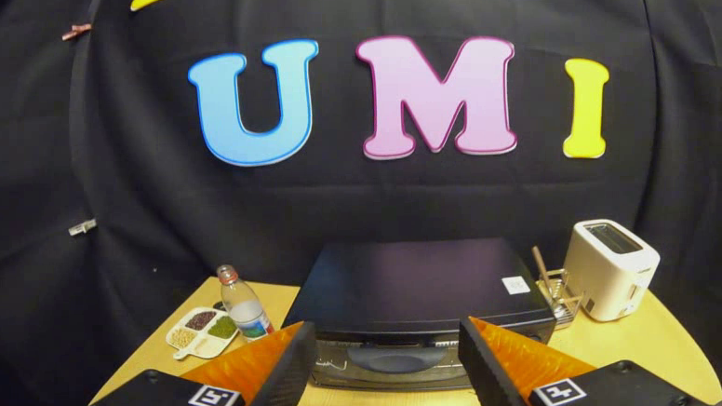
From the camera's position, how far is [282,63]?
0.601 m

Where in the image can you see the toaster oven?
[419, 295]

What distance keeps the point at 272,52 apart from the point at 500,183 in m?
0.641

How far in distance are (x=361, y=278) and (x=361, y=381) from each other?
7.14 inches

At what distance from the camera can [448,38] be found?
565 millimetres

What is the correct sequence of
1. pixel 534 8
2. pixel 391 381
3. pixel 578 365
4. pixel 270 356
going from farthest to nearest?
1. pixel 534 8
2. pixel 391 381
3. pixel 270 356
4. pixel 578 365

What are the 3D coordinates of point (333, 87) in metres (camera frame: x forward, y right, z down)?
(0.618, -0.064, -0.287)

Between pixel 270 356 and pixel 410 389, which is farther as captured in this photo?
pixel 410 389

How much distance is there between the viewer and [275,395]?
8.2cm

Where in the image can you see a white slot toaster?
(610,268)

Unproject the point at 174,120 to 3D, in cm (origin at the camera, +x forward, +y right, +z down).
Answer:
(64.9, -48.3, -23.4)

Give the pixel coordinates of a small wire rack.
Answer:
[560,290]

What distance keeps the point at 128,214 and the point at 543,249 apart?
118.8 centimetres

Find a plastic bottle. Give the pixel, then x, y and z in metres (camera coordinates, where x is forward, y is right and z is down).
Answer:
(244,304), at (0.423, -0.183, 0.179)

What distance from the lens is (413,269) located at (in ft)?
1.430

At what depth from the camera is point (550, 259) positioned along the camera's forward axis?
74.2cm

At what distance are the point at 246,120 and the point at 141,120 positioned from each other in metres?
0.312

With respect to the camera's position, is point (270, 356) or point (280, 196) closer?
point (270, 356)

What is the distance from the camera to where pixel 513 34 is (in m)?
0.545

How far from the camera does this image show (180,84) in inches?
24.13

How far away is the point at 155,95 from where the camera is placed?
2.030 feet
